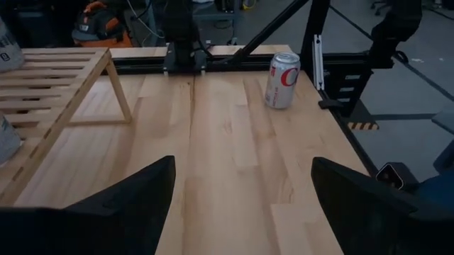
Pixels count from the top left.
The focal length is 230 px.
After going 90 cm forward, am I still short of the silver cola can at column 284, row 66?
No

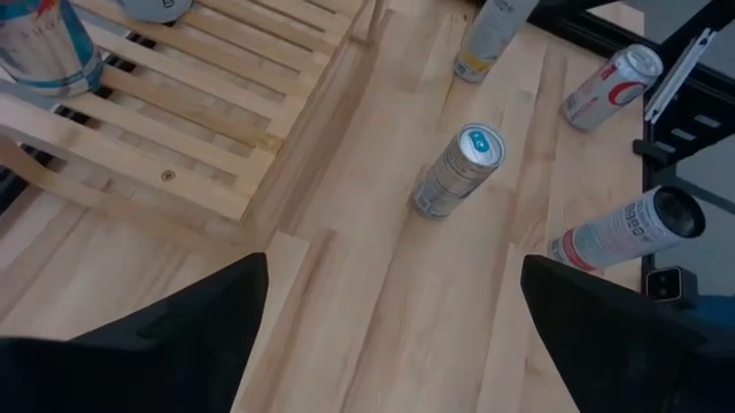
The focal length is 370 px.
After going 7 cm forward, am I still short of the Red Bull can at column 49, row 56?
Yes

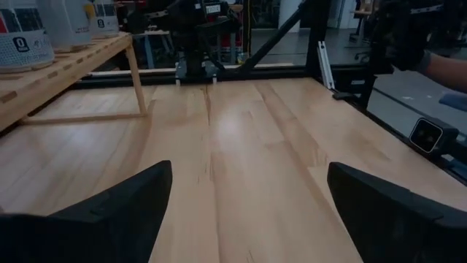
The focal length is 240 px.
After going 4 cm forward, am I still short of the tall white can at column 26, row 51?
Yes

